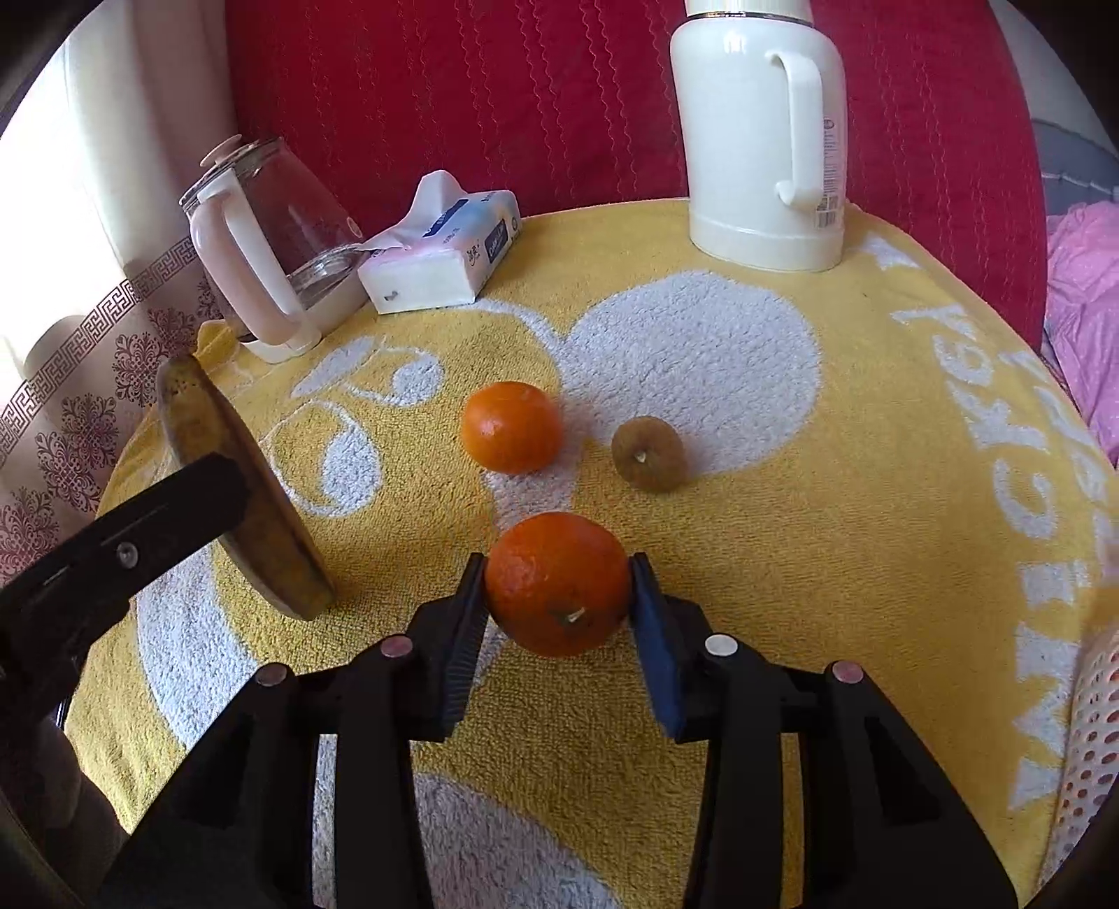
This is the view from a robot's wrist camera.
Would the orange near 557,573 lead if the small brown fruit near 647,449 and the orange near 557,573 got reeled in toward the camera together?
yes

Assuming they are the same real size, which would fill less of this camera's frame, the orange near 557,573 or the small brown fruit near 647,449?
the small brown fruit

